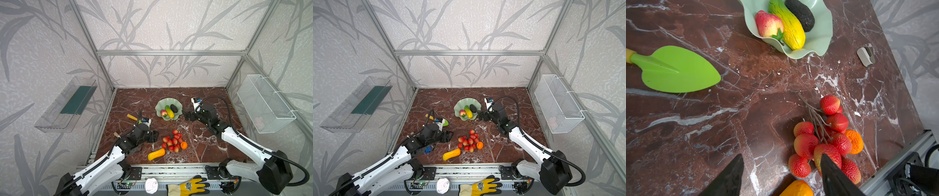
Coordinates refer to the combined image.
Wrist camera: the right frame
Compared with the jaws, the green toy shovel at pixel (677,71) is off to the left.
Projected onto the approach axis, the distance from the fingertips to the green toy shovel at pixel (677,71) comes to 11 centimetres.
